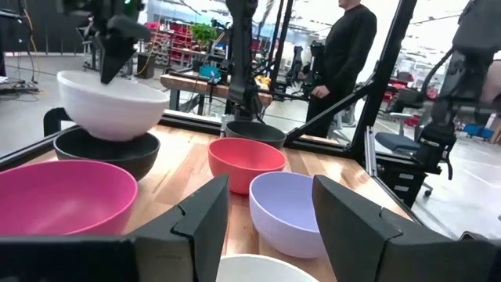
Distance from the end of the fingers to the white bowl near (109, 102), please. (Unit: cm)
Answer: 35.6 cm
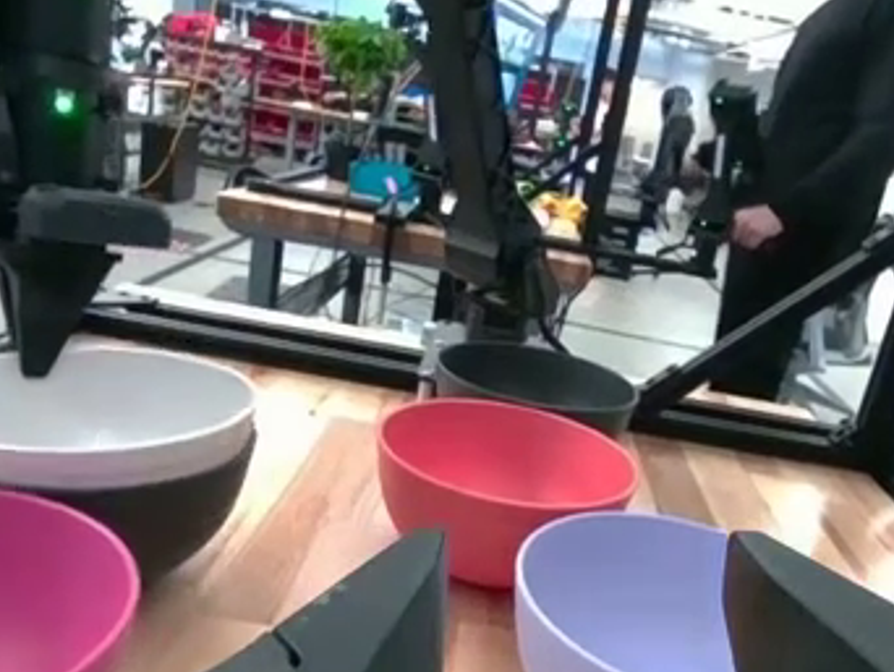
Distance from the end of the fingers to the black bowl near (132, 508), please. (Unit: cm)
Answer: 29.8 cm
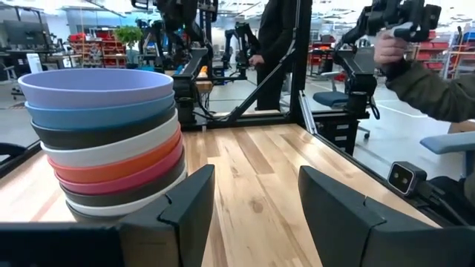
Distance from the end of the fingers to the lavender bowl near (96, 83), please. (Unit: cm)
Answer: 29.6 cm
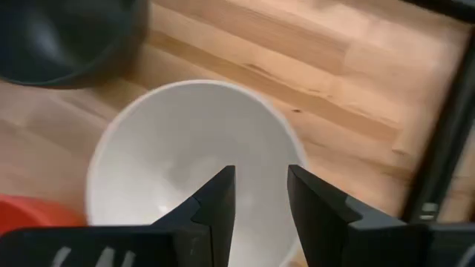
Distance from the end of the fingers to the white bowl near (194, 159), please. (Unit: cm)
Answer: 13.3 cm
